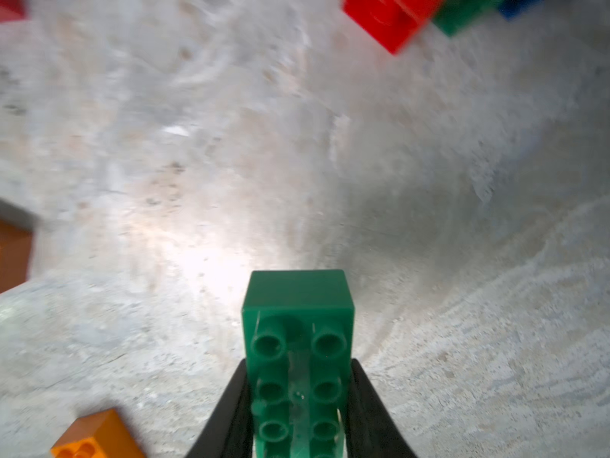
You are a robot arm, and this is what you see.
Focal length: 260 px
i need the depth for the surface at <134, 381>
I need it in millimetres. 164
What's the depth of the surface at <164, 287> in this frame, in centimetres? 14.7
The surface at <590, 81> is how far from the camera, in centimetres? 12.2
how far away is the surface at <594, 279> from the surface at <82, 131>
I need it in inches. 11.1
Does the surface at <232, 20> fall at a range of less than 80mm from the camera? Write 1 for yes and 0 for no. 0
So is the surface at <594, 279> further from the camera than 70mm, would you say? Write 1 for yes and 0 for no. 1
